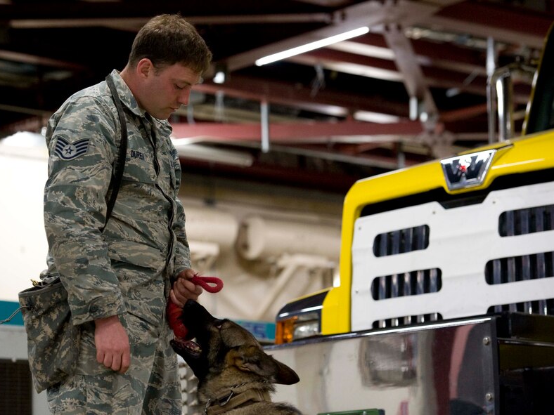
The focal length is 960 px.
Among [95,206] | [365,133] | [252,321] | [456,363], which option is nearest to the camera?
[95,206]

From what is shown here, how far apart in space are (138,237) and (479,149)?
222 centimetres

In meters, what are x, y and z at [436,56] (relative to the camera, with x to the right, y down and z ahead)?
(1.91, -1.82, 11.58)

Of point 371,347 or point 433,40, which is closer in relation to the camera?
point 371,347

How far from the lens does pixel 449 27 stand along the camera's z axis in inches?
381

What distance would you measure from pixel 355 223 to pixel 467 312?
0.92m

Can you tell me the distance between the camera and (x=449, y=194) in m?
4.84

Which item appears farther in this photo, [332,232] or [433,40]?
[332,232]

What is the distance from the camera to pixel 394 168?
15.9 metres

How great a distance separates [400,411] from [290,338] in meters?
1.33

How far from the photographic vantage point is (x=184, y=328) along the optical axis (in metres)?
3.52

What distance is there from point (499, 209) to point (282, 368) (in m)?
1.37

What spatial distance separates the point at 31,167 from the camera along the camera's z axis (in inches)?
357

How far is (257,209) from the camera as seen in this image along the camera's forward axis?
15500mm

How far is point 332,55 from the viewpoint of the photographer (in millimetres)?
11384

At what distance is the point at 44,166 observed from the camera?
368 inches

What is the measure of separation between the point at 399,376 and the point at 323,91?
8.95 metres

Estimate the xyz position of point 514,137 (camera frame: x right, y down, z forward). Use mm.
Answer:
(1376, -404, 5592)

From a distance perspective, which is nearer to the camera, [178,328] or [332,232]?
[178,328]

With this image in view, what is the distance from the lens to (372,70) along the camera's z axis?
1191 cm

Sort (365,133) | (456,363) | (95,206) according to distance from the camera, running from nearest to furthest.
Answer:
(95,206)
(456,363)
(365,133)

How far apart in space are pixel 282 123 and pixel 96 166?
32.8 ft

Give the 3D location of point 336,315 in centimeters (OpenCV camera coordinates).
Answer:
(32, 58, 518)
